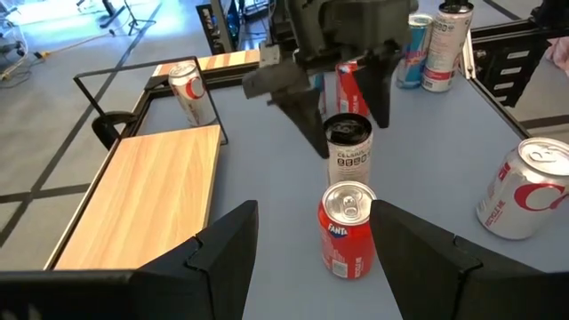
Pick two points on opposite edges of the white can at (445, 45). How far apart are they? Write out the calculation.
Real size: about 5.7 cm
Endpoints: (431, 42), (461, 50)
Size in pixels = sqrt((461 - 431)^2 + (50 - 42)^2) = 31 px
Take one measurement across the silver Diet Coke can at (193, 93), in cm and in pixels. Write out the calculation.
Real size: about 5.5 cm
Endpoints: (178, 100), (204, 89)
Size in pixels = sqrt((204 - 178)^2 + (100 - 89)^2) = 28 px
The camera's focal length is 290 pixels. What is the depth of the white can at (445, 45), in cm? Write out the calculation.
Distance from the camera = focal length * real size / size in pixels = 290 * 5.7 / 31 = 53.3 cm
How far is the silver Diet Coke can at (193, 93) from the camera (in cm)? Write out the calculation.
Distance from the camera = focal length * real size / size in pixels = 290 * 5.5 / 28 = 57.0 cm
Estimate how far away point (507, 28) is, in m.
0.69
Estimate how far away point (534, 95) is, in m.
1.74
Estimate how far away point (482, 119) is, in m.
0.52
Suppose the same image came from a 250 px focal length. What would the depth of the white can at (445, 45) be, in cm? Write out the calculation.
Distance from the camera = focal length * real size / size in pixels = 250 * 5.7 / 31 = 46.0 cm
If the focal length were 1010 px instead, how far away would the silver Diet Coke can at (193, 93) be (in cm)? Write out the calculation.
Distance from the camera = focal length * real size / size in pixels = 1010 * 5.5 / 28 = 198.4 cm
